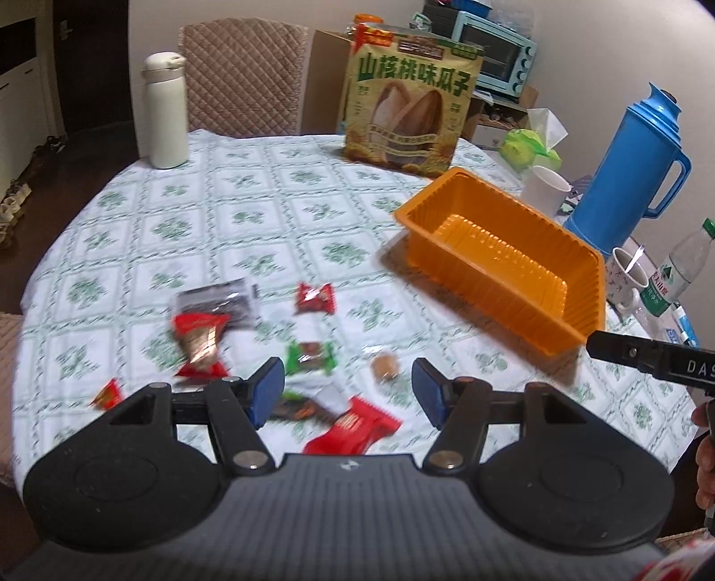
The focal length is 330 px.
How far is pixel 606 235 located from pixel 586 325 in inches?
11.18

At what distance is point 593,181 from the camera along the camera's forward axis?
0.482 metres

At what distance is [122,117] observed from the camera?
207.8 centimetres

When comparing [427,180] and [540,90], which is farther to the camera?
[540,90]

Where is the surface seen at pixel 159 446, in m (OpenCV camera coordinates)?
(-0.041, 0.035, 0.057)

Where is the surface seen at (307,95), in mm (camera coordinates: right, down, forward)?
(-162, -739, 1161)

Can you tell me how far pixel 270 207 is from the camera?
1.402 feet

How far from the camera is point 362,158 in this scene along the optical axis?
55.1 cm

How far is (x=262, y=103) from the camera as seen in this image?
101.8 centimetres

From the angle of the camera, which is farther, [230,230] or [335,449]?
[230,230]

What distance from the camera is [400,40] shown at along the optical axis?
38.6 centimetres

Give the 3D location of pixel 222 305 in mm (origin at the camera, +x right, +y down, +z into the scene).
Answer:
(-114, 21, 285)

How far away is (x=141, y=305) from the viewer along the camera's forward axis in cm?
28.8

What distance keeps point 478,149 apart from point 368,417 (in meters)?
0.694

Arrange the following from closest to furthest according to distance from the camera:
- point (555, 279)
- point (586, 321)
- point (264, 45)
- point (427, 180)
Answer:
point (586, 321)
point (555, 279)
point (427, 180)
point (264, 45)

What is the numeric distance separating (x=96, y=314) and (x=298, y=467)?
1.068ft

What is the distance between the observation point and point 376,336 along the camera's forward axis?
319 mm

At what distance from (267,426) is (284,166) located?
1.323ft

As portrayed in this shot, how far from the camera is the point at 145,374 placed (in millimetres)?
245

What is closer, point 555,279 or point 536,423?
point 536,423

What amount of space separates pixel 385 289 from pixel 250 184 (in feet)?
0.834

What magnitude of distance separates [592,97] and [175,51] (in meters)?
1.607

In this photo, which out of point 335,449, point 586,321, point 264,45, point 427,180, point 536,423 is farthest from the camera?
point 264,45
